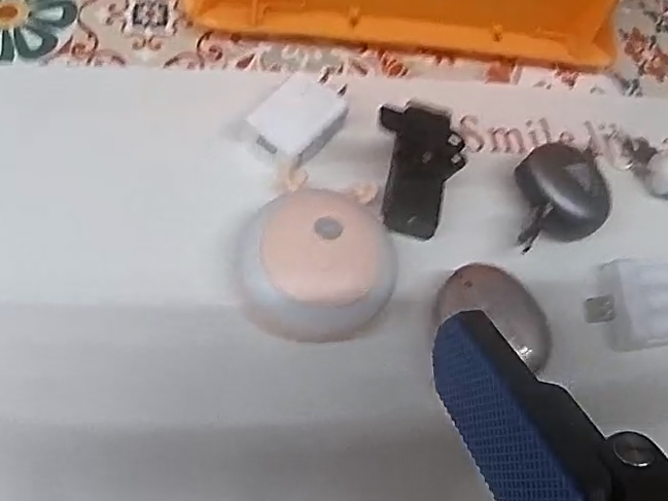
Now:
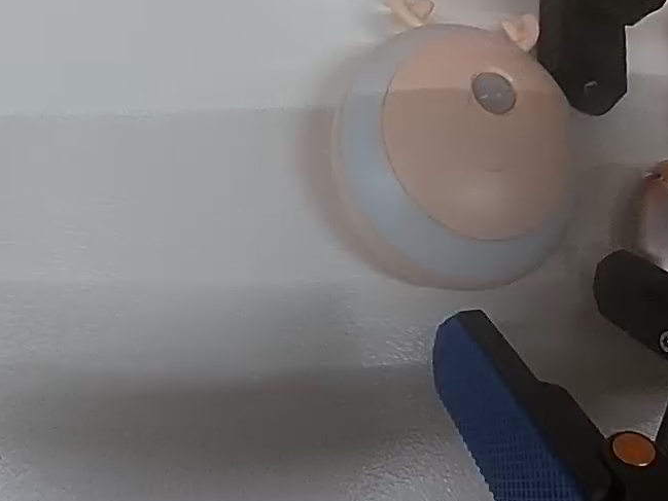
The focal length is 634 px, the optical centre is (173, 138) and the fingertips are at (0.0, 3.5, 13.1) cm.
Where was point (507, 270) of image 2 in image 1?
[333, 329]
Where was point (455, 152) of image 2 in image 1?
[302, 261]
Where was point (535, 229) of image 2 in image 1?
[350, 305]
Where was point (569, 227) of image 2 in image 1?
[387, 306]
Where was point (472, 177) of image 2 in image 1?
[312, 275]
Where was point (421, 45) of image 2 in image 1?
[288, 204]
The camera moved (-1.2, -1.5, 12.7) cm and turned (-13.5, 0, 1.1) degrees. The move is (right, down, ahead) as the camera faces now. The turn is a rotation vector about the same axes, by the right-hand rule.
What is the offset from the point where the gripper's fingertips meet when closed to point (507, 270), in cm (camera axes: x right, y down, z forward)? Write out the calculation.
In image 1: (333, 329)
Lens distortion: too large to triangulate
Depth by eye ≈ 13.6 cm
Right of the camera ≈ 8.1 cm
Down from the camera ≈ 3.2 cm
From the fingertips = (right, down, depth) - fingertips = (8.1, 3.2, 13.6) - (0.0, 3.5, 13.1) = (8.1, -0.3, 0.5) cm
Is that point where the fingertips would close? no
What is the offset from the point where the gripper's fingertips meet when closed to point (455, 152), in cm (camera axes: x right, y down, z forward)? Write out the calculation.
In image 1: (302, 261)
Lens distortion: too large to triangulate
Depth by eye ≈ 13.7 cm
Right of the camera ≈ 6.6 cm
Down from the camera ≈ 0.3 cm
From the fingertips = (right, down, depth) - fingertips = (6.6, 0.3, 13.7) - (0.0, 3.5, 13.1) = (6.6, -3.2, 0.6) cm
Is that point where the fingertips would close? no
